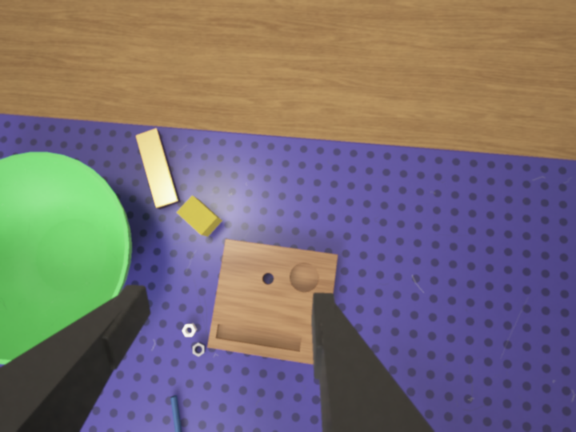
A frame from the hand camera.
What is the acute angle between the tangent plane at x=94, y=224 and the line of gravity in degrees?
83 degrees
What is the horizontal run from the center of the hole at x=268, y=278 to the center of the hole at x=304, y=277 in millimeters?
31 mm
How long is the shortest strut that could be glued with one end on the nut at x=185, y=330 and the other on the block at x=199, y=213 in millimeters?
77 mm
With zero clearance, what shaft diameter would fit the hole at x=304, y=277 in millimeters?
25 mm
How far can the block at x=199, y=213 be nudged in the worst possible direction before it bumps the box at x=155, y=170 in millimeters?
11 mm
